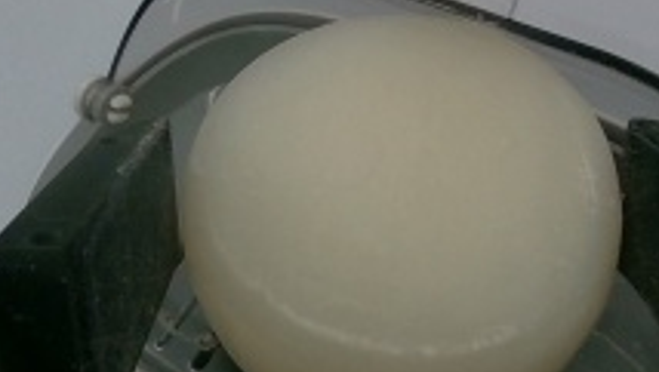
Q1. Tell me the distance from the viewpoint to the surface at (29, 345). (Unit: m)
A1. 0.067 m

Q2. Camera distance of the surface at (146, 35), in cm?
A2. 12.3 cm

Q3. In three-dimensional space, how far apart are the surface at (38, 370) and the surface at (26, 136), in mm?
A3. 144 mm

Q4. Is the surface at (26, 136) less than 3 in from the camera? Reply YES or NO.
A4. NO

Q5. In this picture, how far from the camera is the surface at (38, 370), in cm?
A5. 6.8 cm

